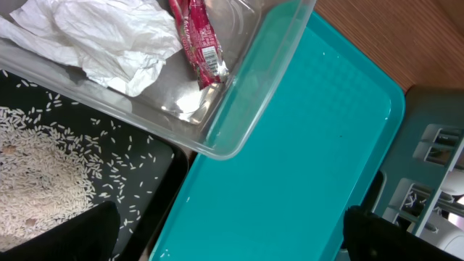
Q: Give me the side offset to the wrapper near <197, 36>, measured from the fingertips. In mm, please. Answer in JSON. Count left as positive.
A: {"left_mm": 35}
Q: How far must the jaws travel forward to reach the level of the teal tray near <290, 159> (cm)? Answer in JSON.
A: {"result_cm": 22.4}
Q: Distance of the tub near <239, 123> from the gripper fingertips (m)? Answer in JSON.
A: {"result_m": 0.126}
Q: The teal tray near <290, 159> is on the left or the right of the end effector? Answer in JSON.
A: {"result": "right"}
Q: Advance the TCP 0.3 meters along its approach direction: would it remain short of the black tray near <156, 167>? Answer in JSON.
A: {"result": false}
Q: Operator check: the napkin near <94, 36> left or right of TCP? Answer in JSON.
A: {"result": "left"}
